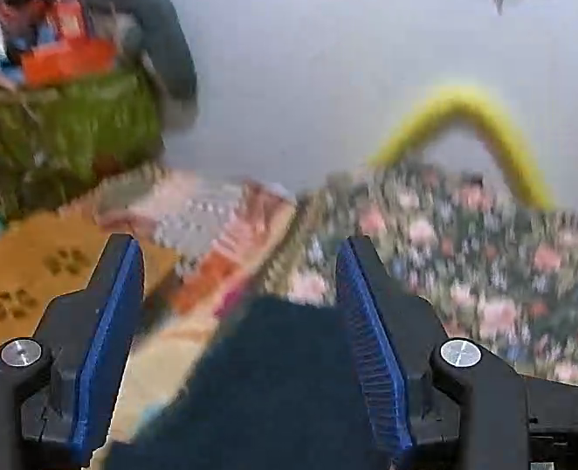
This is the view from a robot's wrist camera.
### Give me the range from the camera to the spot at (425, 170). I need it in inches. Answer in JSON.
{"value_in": 35.0}

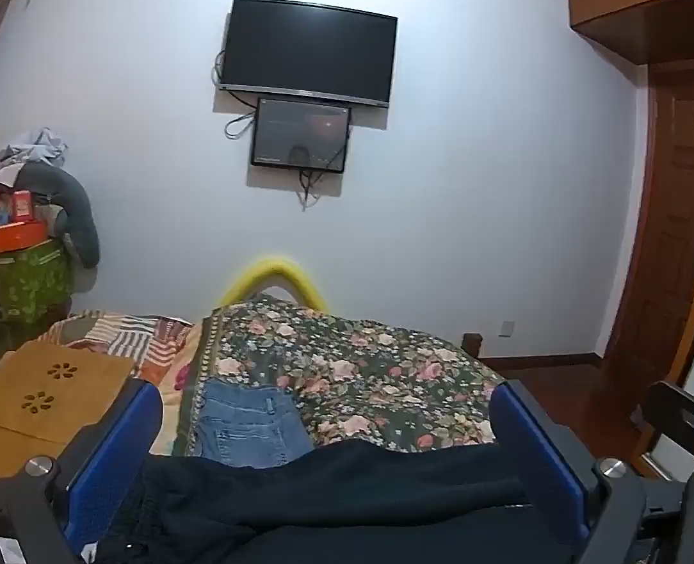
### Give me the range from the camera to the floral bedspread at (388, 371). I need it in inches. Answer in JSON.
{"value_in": 35.2}

